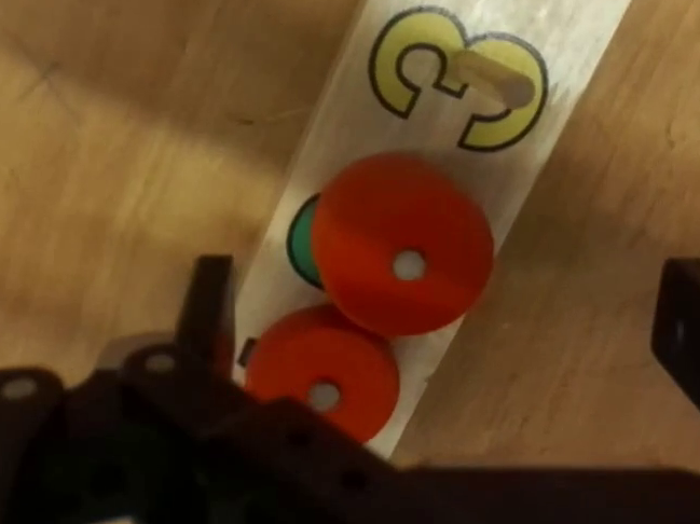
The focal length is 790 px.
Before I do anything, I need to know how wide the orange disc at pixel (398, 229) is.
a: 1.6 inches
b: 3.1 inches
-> a
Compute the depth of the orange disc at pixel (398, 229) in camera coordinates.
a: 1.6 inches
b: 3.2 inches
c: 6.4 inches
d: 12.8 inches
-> c
